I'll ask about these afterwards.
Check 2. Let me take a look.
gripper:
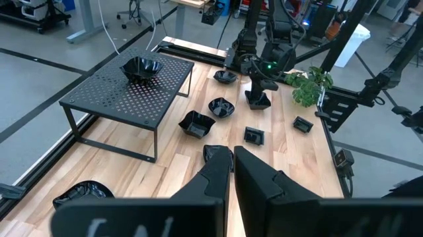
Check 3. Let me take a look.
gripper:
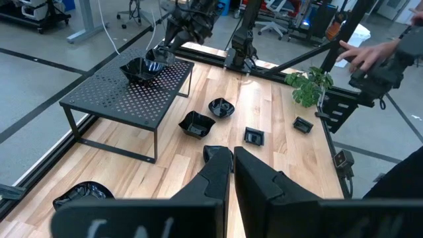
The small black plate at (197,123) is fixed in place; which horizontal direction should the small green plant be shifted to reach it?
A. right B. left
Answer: B
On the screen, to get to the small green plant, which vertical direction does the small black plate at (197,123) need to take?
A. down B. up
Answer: B
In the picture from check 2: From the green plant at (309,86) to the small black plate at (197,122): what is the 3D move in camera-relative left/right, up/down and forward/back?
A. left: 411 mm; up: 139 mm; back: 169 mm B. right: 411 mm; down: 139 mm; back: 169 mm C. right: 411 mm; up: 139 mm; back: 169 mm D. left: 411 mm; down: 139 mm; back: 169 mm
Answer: D
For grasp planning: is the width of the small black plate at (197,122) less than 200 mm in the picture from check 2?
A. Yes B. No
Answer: A
